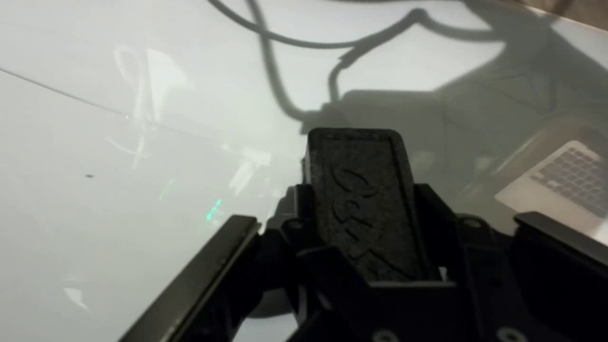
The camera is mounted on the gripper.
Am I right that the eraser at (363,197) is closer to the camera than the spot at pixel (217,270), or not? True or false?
false

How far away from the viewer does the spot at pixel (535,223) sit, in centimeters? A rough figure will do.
12 centimeters

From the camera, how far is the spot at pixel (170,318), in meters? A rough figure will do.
0.08 meters

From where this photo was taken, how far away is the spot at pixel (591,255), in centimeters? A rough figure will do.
11 centimeters

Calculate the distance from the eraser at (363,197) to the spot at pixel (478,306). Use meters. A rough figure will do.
0.07 meters

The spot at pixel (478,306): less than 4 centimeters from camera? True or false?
false

